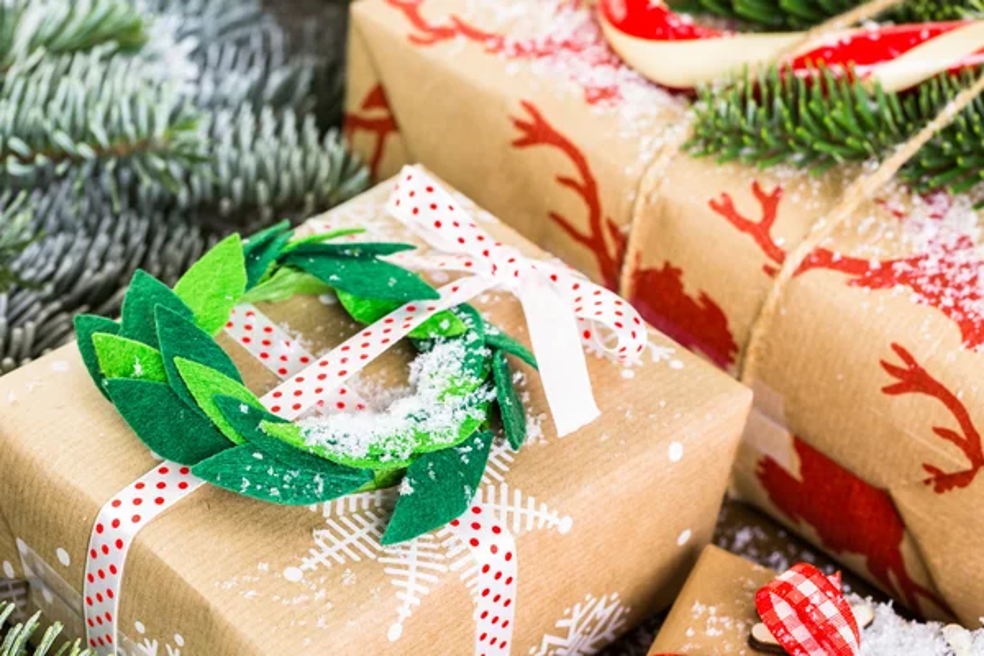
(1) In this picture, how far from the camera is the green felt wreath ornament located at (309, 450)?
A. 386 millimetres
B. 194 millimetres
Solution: A. 386 millimetres
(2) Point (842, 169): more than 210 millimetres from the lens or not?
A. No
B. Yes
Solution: B. Yes
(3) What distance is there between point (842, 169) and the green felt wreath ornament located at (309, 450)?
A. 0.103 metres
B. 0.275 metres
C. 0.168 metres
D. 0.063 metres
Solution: C. 0.168 metres
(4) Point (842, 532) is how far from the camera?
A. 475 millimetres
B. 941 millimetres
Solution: A. 475 millimetres
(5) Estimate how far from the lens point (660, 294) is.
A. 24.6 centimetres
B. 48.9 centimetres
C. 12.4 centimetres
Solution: B. 48.9 centimetres
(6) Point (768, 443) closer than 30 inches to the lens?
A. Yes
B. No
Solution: A. Yes
